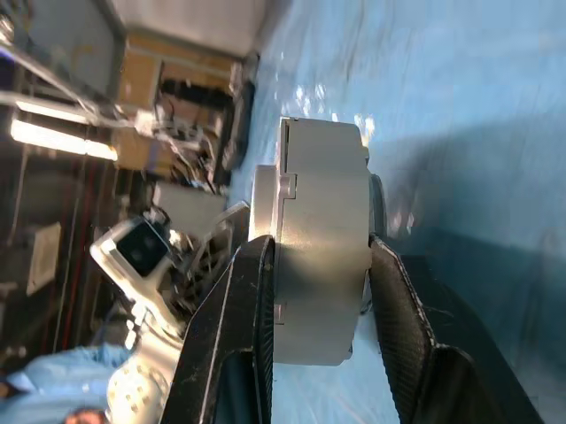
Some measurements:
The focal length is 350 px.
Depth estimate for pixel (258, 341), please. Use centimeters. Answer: 6.3
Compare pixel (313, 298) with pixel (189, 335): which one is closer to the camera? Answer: pixel (189, 335)
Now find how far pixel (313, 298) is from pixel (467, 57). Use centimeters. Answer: 11.4
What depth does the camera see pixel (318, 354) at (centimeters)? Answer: 10.5
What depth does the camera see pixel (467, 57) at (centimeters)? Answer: 13.7
